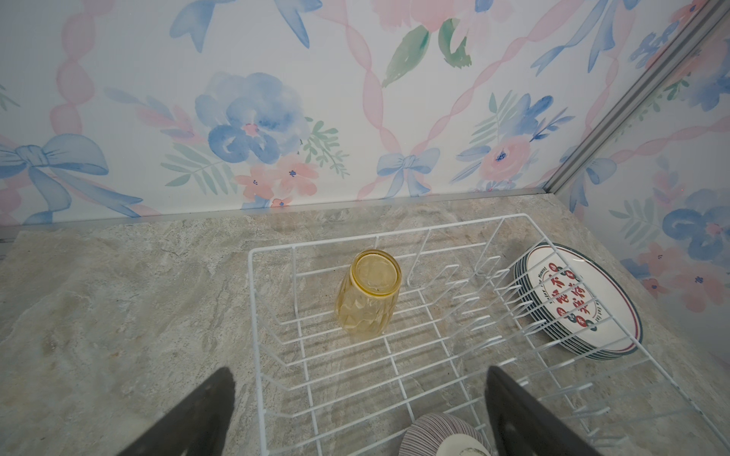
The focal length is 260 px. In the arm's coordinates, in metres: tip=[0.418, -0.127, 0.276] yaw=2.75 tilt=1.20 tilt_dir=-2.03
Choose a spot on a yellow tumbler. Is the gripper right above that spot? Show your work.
Yellow tumbler: at (367, 295)
Going straight down, the gripper lands at: (315, 448)
Offset right in the picture ≈ 0.039 m
Offset up in the picture ≈ 0.119 m
Picture right, in the arm's axes = (cos(yaw), sin(yaw)) = (cos(2.75), sin(2.75)) = (-0.924, 0.382)
Picture up, in the arm's axes = (-sin(yaw), cos(yaw)) = (-0.382, -0.924)
Move = offset right * picture right + offset up * picture up = 0.039 * (-0.924, 0.382) + 0.119 * (-0.382, -0.924) = (-0.081, -0.095) m
New position = tip + move = (0.418, -0.127) + (-0.081, -0.095) = (0.337, -0.222) m
Distance to move = sqrt((-0.081)^2 + (-0.095)^2) = 0.125 m
Lined up (within 0.02 m)? 0.125 >= 0.02, so no
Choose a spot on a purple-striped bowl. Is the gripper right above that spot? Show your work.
Purple-striped bowl: at (442, 434)
Going straight down, the gripper lands at: (315, 448)
Offset right in the picture ≈ 0.125 m
Offset up in the picture ≈ 0.006 m
Picture right, in the arm's axes = (cos(yaw), sin(yaw)) = (cos(2.75), sin(2.75)) = (-0.924, 0.382)
Picture up, in the arm's axes = (-sin(yaw), cos(yaw)) = (-0.382, -0.924)
Move = offset right * picture right + offset up * picture up = 0.125 * (-0.924, 0.382) + 0.006 * (-0.382, -0.924) = (-0.118, 0.042) m
New position = tip + move = (0.418, -0.127) + (-0.118, 0.042) = (0.300, -0.085) m
Distance to move = sqrt((-0.118)^2 + 0.042^2) = 0.125 m
Lined up (within 0.02 m)? 0.125 >= 0.02, so no
